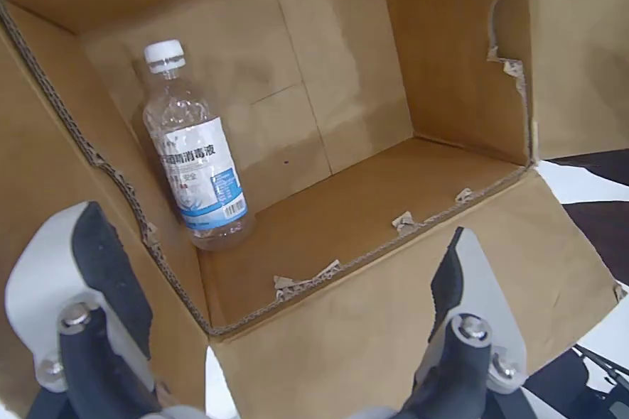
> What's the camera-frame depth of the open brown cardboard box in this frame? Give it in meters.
Approx. 0.311 m.
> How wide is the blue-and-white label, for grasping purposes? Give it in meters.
Approx. 0.056 m.
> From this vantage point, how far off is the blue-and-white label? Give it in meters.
Approx. 0.290 m.
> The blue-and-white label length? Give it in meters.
Approx. 0.090 m.
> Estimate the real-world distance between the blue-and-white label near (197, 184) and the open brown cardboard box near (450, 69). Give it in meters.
Approx. 0.255 m.
